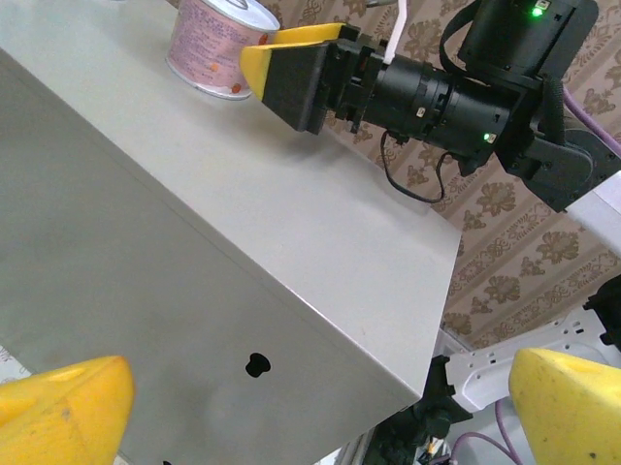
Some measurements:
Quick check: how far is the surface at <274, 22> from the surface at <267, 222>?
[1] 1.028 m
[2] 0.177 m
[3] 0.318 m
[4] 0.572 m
[2] 0.177 m
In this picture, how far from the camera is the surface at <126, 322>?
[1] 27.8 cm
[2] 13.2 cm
[1] 27.8 cm
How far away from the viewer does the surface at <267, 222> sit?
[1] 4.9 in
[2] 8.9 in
[2] 8.9 in
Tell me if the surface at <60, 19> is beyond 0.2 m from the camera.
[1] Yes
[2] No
[1] Yes
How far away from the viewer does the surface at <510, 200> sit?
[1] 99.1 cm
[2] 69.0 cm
[2] 69.0 cm
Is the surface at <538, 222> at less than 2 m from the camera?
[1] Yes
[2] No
[1] Yes
